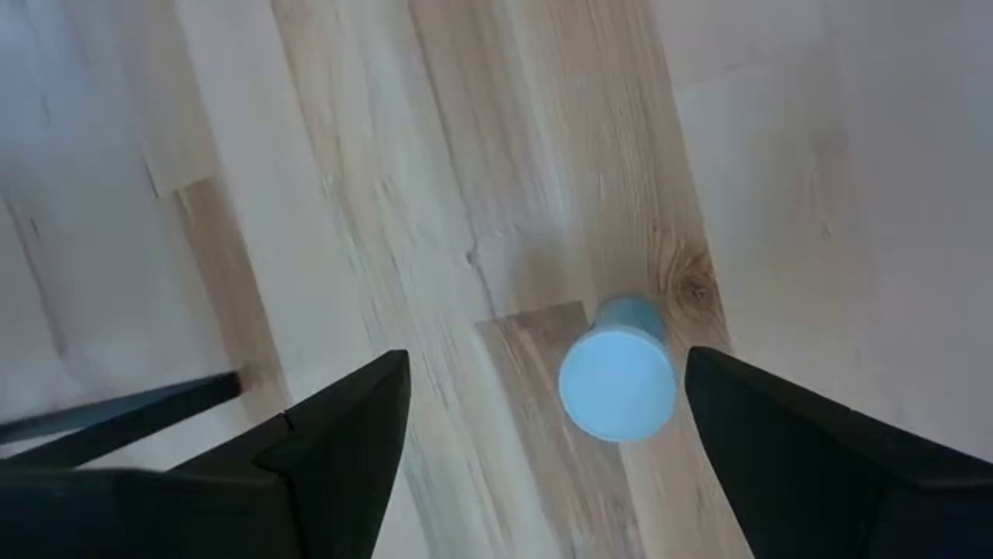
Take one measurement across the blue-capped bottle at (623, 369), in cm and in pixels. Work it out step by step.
Real span ≈ 2.6 cm
Opposite edges: (557, 386), (671, 358)
Apparent span = sqrt((671 - 557)^2 + (386 - 358)^2) = 117 px
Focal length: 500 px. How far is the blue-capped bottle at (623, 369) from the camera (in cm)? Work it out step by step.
Depth = focal length * real span / apparent span = 500 * 2.6 / 117 = 11.1 cm
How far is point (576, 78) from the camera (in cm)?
16.4
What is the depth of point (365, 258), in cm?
19.5
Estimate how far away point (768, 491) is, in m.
0.08
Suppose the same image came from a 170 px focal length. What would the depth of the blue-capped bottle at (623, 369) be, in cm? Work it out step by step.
Depth = focal length * real span / apparent span = 170 * 2.6 / 117 = 3.8 cm
